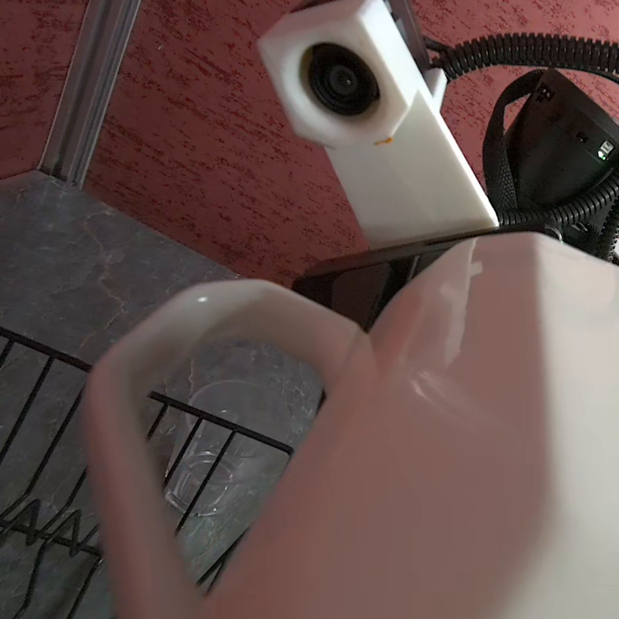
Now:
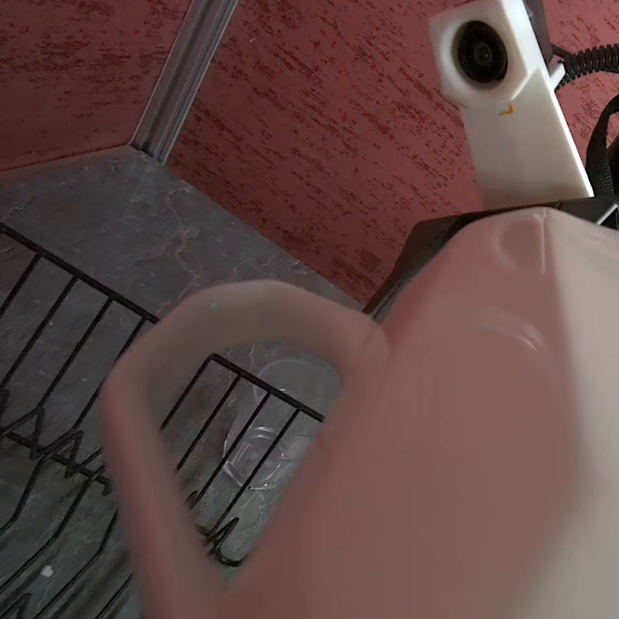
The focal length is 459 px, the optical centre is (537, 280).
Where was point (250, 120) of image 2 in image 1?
[169, 132]
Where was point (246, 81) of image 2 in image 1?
[160, 91]
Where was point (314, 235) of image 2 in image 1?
[254, 246]
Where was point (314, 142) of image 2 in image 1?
[242, 149]
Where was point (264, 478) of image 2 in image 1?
[212, 502]
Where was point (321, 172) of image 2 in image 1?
[254, 180]
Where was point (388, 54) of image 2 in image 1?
hidden
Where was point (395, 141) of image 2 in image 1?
hidden
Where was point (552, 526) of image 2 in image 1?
moved
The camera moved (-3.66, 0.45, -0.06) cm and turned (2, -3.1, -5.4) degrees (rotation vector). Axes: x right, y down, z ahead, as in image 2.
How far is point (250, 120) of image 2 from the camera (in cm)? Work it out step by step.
Same point in image 1: (169, 132)
Lens distortion: small, but non-square pixels can throw off triangulation
Depth by eye ≈ 68.3 cm
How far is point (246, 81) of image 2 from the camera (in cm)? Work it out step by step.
Same point in image 1: (160, 91)
Lens distortion: small, but non-square pixels can throw off triangulation
Depth by eye ≈ 66.2 cm
